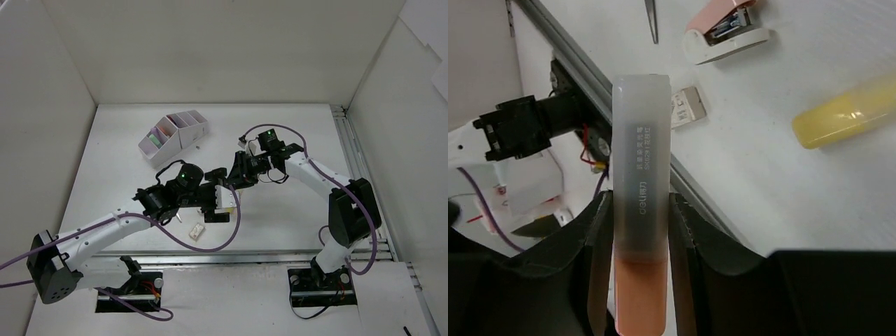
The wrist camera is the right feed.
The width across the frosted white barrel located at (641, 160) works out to 2.3 cm.
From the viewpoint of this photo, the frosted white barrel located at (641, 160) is 13.2 cm away.
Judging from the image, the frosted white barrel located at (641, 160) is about 7.5 cm long.
